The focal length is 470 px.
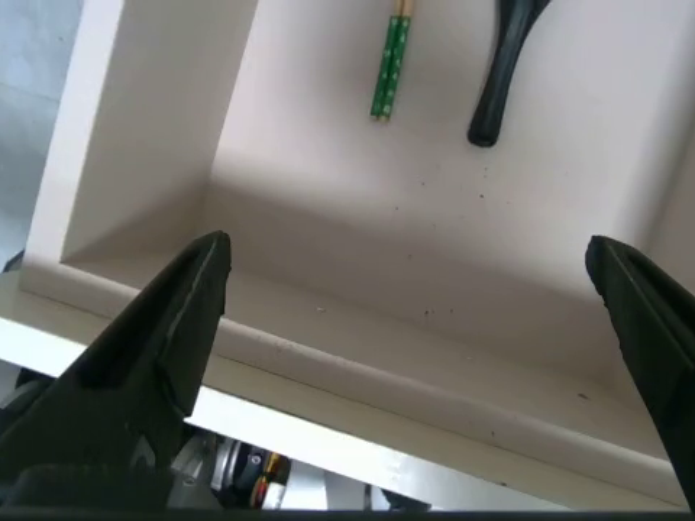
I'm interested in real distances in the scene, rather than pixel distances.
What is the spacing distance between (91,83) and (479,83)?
25.4 cm

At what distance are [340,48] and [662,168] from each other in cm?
25.8

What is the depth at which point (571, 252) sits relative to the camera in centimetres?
35.1

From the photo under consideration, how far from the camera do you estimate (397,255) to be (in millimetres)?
371

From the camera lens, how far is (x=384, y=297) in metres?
0.375

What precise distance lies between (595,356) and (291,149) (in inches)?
11.35

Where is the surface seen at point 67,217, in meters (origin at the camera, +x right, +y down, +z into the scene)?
(-0.142, -0.022, 0.248)

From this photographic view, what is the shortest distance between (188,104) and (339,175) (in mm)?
120

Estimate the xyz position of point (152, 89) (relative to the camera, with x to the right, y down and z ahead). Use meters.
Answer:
(-0.111, -0.099, 0.278)

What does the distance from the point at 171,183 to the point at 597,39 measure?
322 mm

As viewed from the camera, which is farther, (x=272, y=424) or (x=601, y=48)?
(x=601, y=48)

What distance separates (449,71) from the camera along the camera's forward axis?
0.353m

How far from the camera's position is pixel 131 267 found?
284 mm

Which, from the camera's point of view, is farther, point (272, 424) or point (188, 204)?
point (188, 204)

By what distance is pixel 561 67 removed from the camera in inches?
13.40

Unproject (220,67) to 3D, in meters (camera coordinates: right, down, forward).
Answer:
(-0.090, -0.139, 0.343)

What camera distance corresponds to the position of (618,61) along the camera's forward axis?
0.332 metres

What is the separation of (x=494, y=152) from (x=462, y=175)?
0.030 metres

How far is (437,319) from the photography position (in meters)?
0.370

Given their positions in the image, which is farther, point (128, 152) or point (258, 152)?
point (258, 152)

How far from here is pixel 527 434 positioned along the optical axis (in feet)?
0.728
